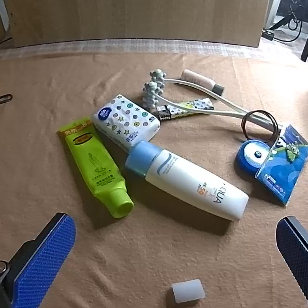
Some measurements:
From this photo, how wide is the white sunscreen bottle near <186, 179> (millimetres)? approximately 44mm
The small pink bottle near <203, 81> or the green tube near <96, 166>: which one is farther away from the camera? the small pink bottle
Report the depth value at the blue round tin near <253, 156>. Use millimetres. approximately 304mm
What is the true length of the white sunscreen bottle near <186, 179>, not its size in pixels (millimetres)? approximately 146mm
